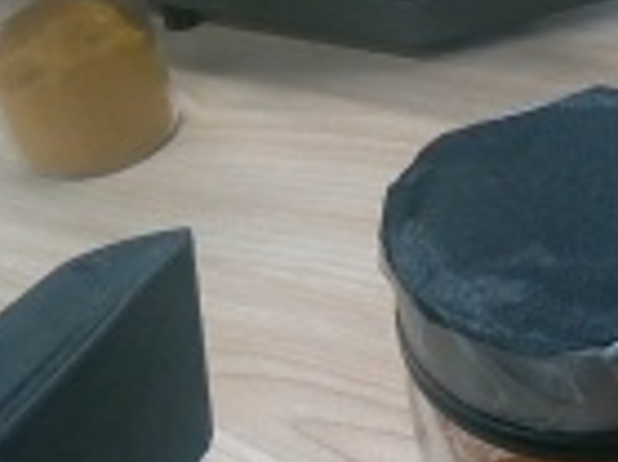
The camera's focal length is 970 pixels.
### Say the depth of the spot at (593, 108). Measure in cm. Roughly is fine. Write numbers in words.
Thirteen centimetres.

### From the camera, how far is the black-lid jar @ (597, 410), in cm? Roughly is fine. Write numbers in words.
Ten centimetres.

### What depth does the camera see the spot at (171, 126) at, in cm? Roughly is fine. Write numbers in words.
Thirty-five centimetres.

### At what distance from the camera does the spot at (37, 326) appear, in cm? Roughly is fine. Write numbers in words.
Eight centimetres.

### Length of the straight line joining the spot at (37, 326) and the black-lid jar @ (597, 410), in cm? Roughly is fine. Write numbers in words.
Six centimetres.

